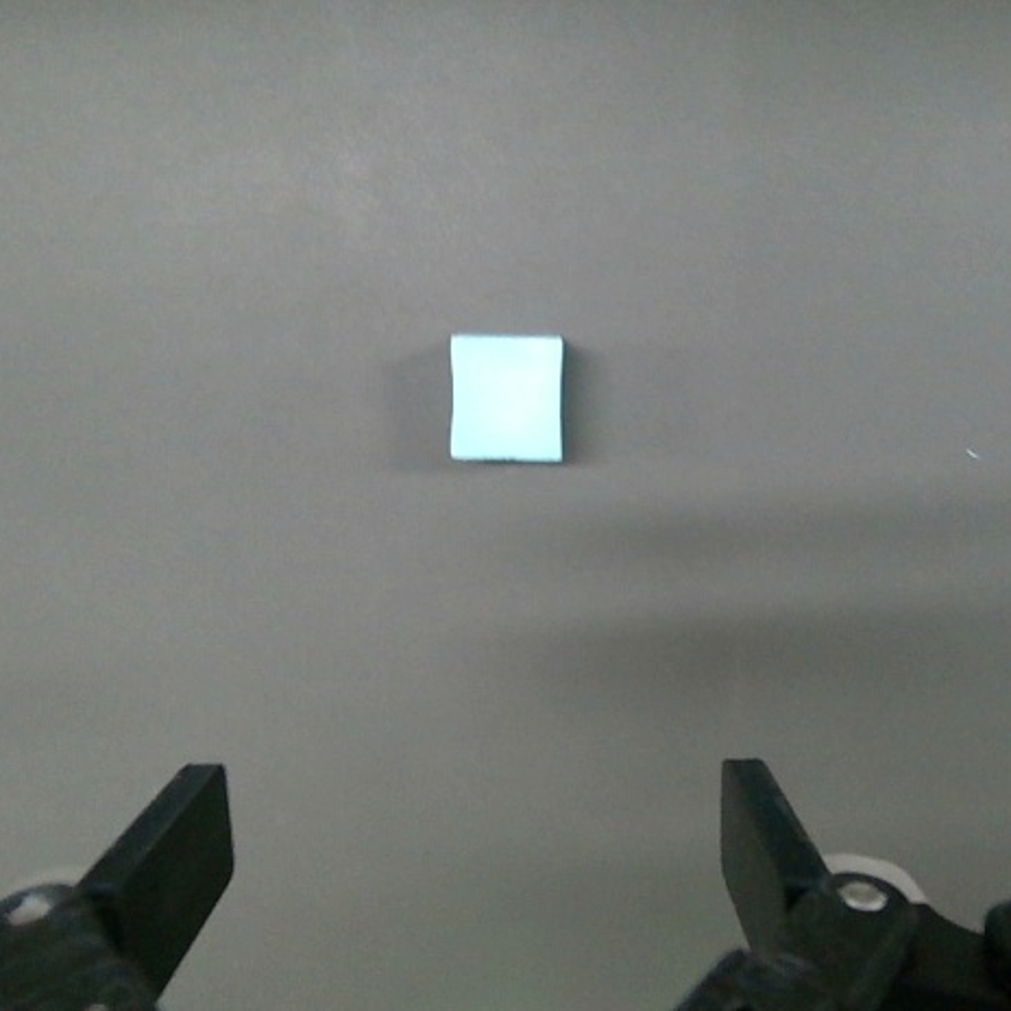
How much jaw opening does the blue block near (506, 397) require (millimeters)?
59 millimeters.
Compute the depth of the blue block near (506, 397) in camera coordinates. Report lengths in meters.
0.446 meters.
